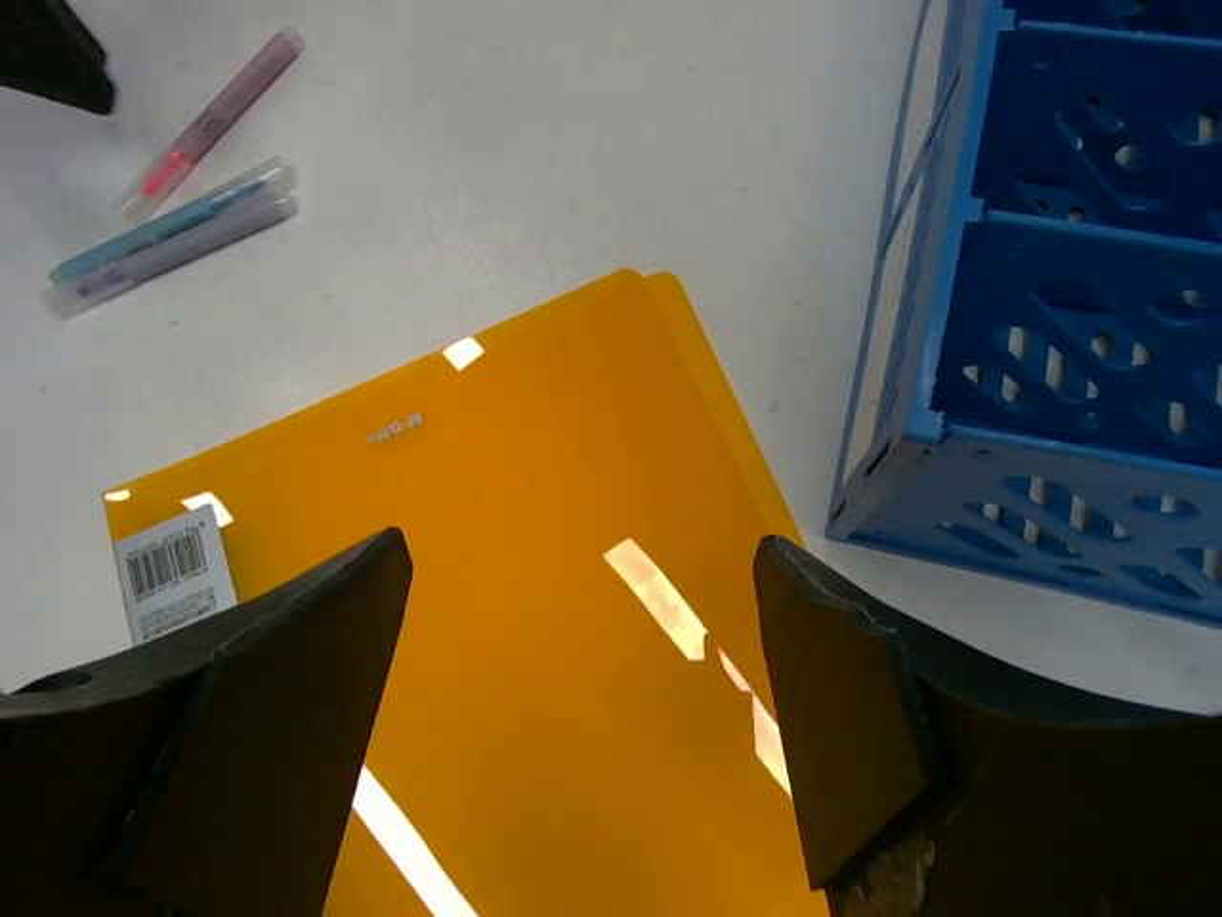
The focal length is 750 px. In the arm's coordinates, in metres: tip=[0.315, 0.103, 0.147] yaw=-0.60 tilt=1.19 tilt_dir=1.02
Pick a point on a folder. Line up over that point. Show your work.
Folder: pixel (535, 575)
Where the gripper would land: (631, 619)
Offset right in the picture: about -0.036 m
Offset up in the picture: about 0.017 m
Picture right, in the arm's axes = (cos(yaw), sin(yaw)) = (cos(-0.60), sin(-0.60)) = (0.825, -0.565)
Picture up, in the arm's axes = (-sin(yaw), cos(yaw)) = (0.565, 0.825)
Move = offset right * picture right + offset up * picture up = -0.036 * (0.825, -0.565) + 0.017 * (0.565, 0.825) = (-0.020, 0.034) m
New position = tip + move = (0.315, 0.103) + (-0.020, 0.034) = (0.295, 0.137) m
Length of the move = sqrt((-0.020)^2 + 0.034^2) = 0.039 m
Lined up already (within 0.02 m)? 0.039 >= 0.02, so no
